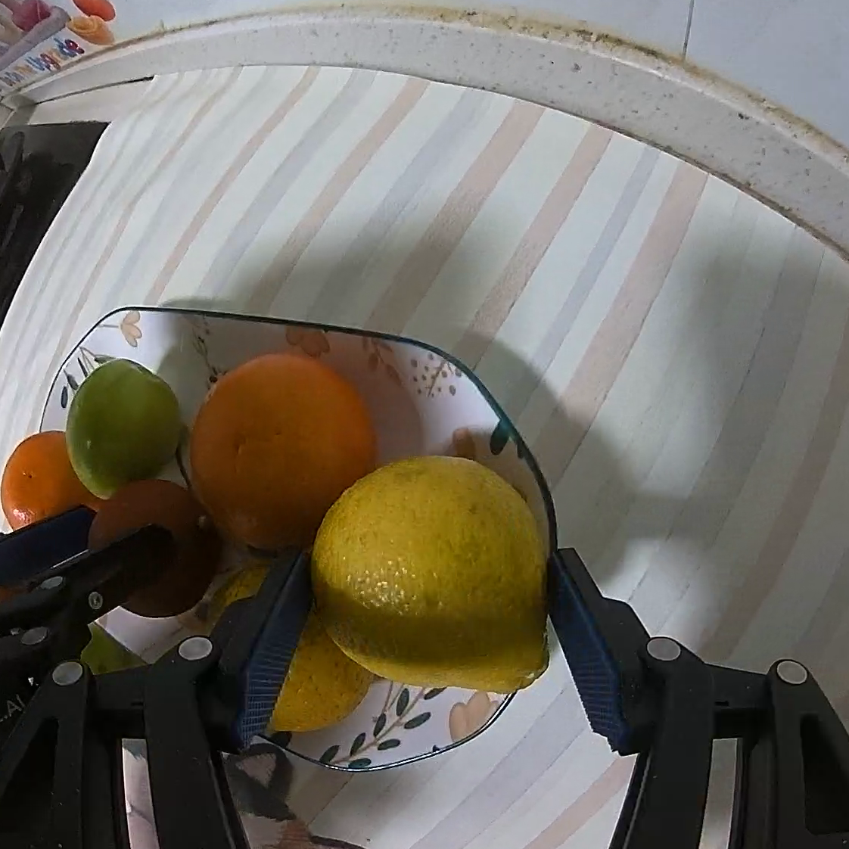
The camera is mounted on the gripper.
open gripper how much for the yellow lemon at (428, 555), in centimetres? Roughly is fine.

6 centimetres.

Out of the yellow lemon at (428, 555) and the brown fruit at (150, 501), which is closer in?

The yellow lemon.

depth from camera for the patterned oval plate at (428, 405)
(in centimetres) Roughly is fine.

16 centimetres.

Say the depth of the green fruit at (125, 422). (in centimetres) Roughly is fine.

16 centimetres.

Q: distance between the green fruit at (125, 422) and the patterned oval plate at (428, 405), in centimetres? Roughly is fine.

12 centimetres.

